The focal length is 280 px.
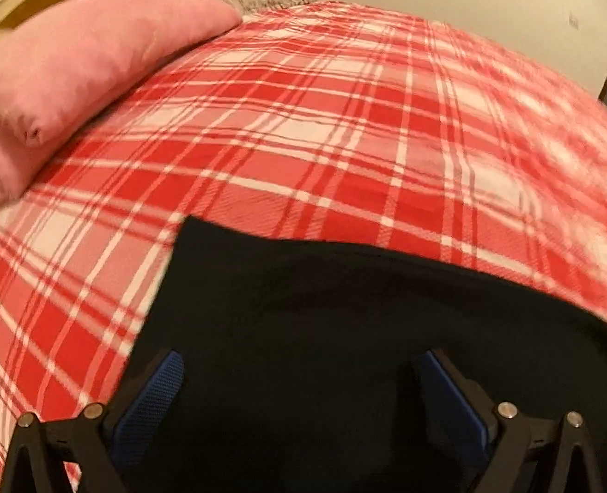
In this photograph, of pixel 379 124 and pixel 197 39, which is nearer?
pixel 379 124

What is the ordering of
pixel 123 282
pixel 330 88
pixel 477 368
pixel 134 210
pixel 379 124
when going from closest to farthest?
1. pixel 477 368
2. pixel 123 282
3. pixel 134 210
4. pixel 379 124
5. pixel 330 88

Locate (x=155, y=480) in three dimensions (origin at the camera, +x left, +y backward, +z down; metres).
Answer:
(0.066, -0.080, 0.102)

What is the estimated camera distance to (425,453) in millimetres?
89

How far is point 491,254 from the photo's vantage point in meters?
0.15

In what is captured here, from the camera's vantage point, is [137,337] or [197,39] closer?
[137,337]

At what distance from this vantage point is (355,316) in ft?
0.42

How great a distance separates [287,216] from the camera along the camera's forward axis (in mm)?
168

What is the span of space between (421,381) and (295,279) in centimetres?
7.6

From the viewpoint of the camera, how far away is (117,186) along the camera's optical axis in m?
0.19

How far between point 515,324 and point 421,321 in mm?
64

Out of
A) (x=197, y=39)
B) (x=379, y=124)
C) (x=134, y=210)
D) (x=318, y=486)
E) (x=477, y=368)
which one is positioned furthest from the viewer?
(x=197, y=39)

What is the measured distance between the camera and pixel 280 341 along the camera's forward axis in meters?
0.12

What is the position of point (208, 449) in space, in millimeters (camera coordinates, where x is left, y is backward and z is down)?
(40, -91, 85)

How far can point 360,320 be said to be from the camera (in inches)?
5.00

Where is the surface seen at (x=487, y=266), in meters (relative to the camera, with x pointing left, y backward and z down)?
(-0.113, -0.147, 0.010)

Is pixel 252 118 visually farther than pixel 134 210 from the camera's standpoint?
Yes

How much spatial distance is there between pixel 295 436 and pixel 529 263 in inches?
7.12

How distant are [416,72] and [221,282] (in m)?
0.37

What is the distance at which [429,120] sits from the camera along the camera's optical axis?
239 millimetres

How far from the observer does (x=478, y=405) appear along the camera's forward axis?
0.06 metres

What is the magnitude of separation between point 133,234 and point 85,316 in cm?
6.2

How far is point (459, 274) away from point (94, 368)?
20.9 centimetres
